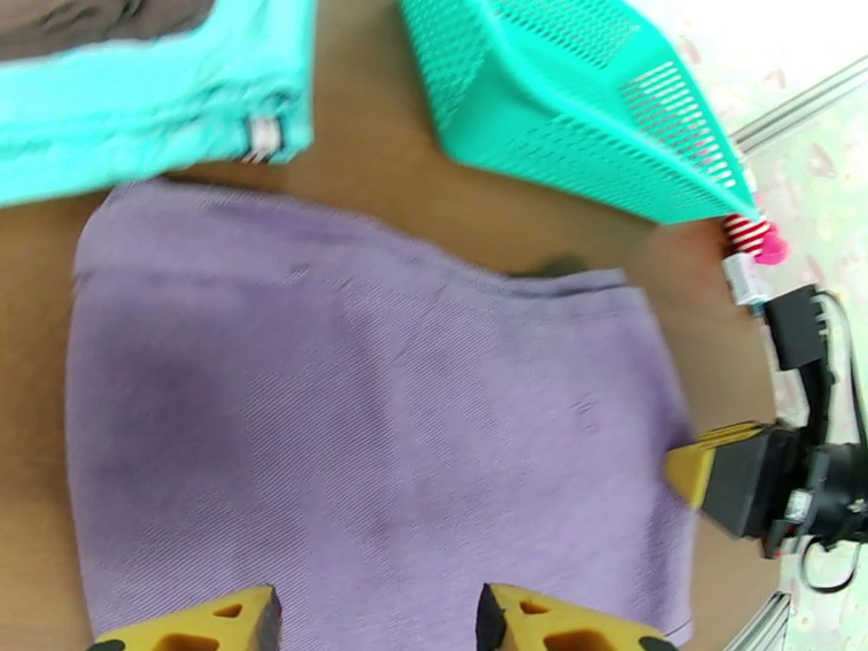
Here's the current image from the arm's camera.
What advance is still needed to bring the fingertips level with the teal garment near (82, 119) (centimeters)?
13.2 centimeters.
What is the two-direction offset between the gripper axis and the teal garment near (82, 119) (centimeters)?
Left 13.7 centimeters / up 10.7 centimeters.
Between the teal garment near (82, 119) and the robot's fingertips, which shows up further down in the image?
The robot's fingertips.
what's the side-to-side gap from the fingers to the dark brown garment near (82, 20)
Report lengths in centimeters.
Left 14.6 centimeters.
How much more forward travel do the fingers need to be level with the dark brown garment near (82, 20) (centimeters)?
14.3 centimeters.
